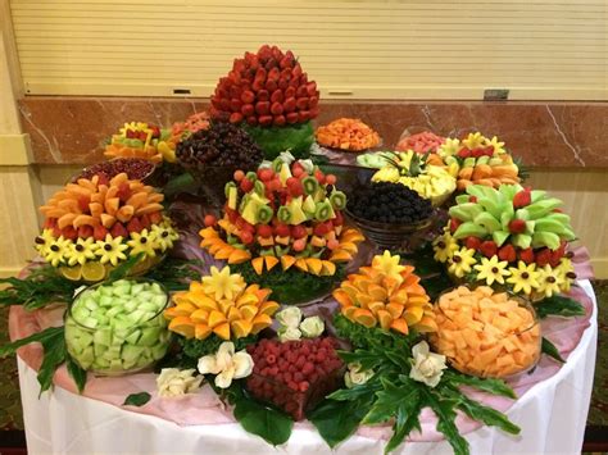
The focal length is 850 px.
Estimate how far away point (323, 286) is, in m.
2.332
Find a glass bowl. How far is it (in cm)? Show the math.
Location: (488, 335)
Edges: (438, 326), (540, 345)
Apparent span = √((540 − 438)² + (345 − 326)²) = 104 px
True span ≈ 25.2 cm
Distance = focal length × true span / apparent span = 850 × 25.2 / 104 = 206.0 cm
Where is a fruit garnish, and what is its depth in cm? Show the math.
Location: (221, 308)
Edges: (164, 313), (277, 304)
Apparent span = √((277 − 164)² + (313 − 304)²) = 113 px
True span ≈ 27.6 cm
Distance = focal length × true span / apparent span = 850 × 27.6 / 113 = 207.6 cm
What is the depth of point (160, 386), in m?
2.017
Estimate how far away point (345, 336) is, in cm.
214.9
